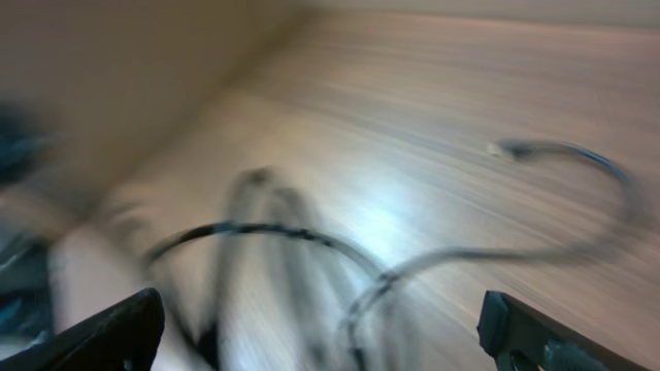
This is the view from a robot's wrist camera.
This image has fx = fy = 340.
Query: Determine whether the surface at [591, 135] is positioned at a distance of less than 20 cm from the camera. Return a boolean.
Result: false
